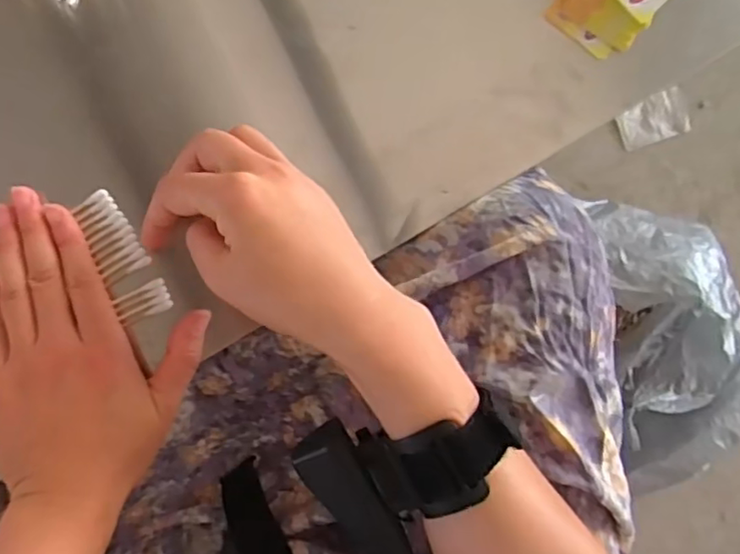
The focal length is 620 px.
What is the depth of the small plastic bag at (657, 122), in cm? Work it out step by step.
Edges: (617, 131), (688, 106)
Real size ~ 10.8 cm
Apparent size = sqrt((688 - 617)**2 + (131 - 106)**2) = 75 px
Distance = focal length * real size / apparent size = 620 * 10.8 / 75 = 89.3 cm
